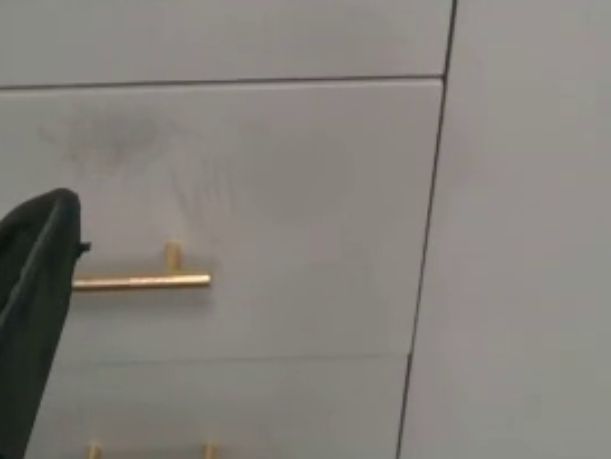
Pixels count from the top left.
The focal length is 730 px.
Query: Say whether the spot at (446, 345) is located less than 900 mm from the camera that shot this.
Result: Yes
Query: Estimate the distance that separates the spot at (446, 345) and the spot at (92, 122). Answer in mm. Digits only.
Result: 305
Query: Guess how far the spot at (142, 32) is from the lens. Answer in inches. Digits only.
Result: 13.7
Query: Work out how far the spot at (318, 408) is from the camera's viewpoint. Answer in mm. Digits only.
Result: 590
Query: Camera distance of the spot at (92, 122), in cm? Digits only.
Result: 38.0
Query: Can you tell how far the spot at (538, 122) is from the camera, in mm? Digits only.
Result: 402
